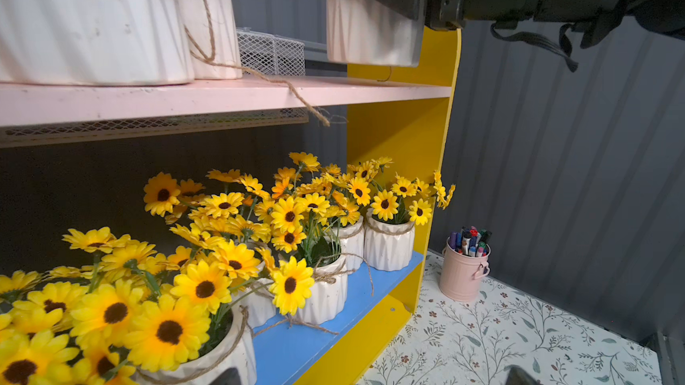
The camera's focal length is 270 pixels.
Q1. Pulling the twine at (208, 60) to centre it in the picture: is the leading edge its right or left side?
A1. right

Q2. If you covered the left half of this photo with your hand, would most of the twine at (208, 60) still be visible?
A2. no

